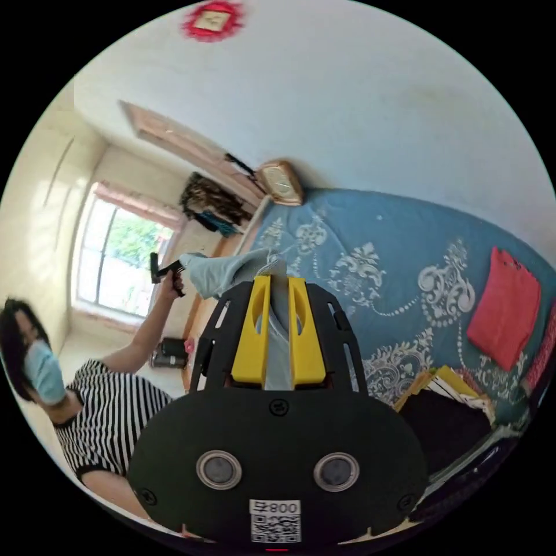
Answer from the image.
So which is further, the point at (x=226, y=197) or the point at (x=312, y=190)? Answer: The point at (x=226, y=197) is further away.
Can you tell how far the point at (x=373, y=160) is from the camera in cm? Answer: Maybe 57 centimeters.
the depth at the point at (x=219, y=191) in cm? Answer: 224 centimeters.
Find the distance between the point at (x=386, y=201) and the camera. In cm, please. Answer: That's 72 centimeters.
